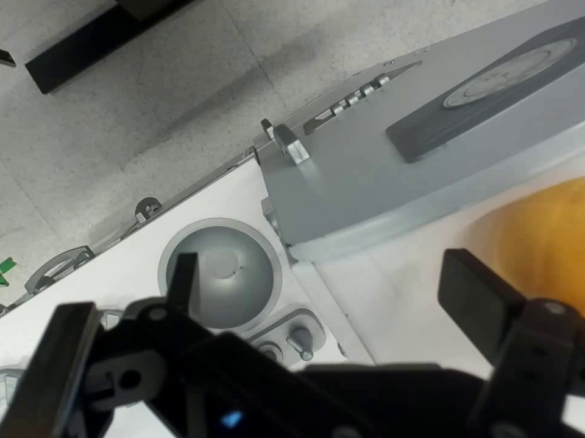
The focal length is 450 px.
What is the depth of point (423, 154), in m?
0.185
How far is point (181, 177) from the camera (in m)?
1.040
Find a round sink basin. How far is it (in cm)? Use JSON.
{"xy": [240, 272], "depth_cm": 63.0}
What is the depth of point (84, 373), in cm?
9.5
